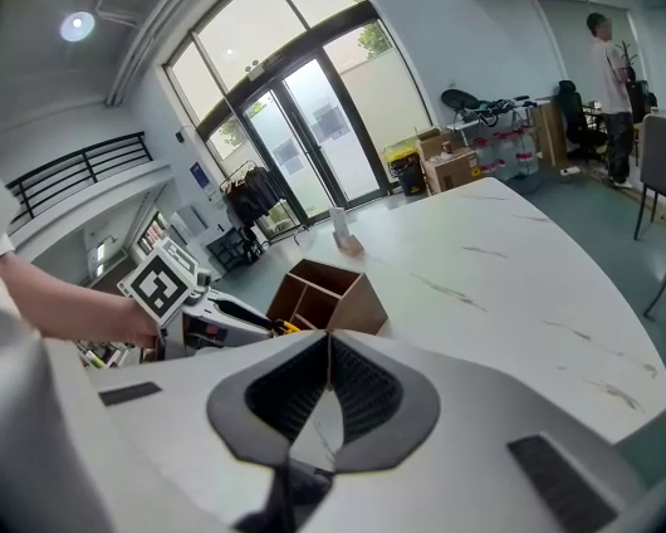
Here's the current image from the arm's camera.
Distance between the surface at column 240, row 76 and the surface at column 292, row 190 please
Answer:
Approximately 2.18 m
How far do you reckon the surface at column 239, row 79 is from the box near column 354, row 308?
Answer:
Approximately 3.82 m
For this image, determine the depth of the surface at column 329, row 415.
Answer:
Approximately 0.25 m
